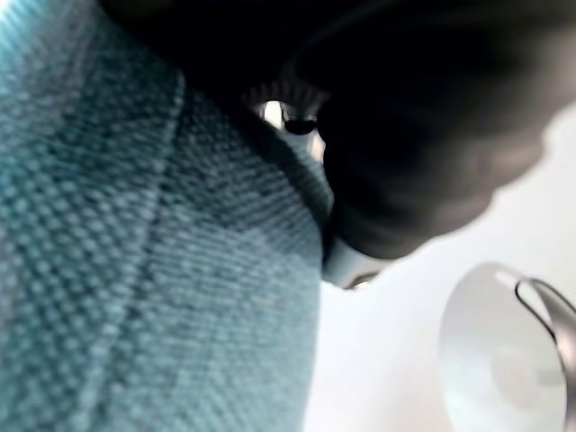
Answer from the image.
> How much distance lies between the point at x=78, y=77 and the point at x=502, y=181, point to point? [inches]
3.8 in.
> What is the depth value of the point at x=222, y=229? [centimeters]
7.7 cm.
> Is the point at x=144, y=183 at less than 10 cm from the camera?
Yes.
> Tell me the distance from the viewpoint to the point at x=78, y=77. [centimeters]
6.4 cm.
